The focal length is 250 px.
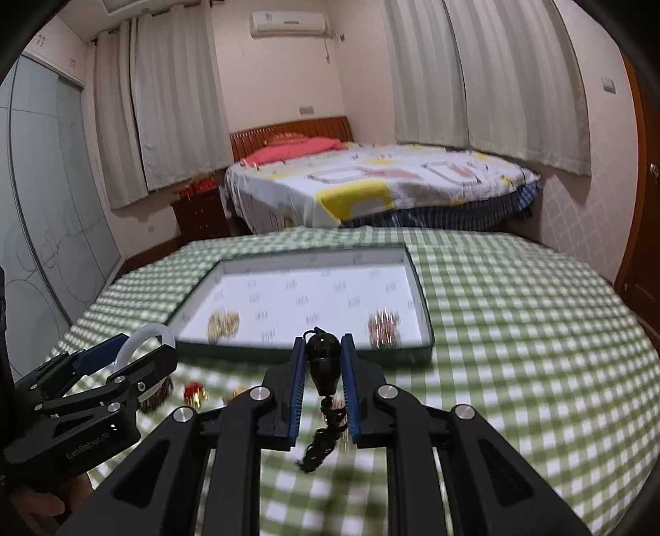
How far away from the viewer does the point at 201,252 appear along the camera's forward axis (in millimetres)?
573

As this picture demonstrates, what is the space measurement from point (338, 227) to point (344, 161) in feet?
2.463

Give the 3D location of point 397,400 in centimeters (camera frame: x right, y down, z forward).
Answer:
(2.4, 3.8, 7.3)

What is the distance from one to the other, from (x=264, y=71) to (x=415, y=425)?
3.021 m

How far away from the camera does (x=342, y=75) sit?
87.35 inches

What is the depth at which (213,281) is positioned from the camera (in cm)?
42.0

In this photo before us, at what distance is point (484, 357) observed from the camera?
8.62 inches

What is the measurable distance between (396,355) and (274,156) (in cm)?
212.2

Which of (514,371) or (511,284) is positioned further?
(511,284)

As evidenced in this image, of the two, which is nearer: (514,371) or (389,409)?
(389,409)

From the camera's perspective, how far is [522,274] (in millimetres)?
322

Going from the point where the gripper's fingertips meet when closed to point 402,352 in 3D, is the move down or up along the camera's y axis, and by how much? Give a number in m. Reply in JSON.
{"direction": "down", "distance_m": 0.028}

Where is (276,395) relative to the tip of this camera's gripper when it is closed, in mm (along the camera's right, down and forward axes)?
(-17, 3, -48)

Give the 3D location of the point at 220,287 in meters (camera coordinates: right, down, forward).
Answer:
(-0.180, 0.008, 0.422)

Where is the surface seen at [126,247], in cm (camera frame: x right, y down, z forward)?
(-207.6, -37.4, 207.2)

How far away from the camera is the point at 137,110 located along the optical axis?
1437 millimetres

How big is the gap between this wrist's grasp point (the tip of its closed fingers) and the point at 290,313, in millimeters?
208

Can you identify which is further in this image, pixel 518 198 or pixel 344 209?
pixel 518 198

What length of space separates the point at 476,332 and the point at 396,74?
225.2 centimetres

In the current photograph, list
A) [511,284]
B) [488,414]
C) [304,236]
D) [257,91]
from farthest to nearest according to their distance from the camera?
[257,91], [304,236], [511,284], [488,414]

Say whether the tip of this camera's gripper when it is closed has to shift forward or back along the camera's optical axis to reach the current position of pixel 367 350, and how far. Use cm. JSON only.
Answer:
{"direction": "forward", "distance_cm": 9.4}

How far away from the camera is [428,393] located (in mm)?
203

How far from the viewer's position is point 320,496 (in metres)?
0.139

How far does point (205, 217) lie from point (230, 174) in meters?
0.451

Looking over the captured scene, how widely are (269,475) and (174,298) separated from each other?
0.371m

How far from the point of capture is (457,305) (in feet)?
0.966

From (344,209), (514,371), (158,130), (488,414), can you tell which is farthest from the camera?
(158,130)
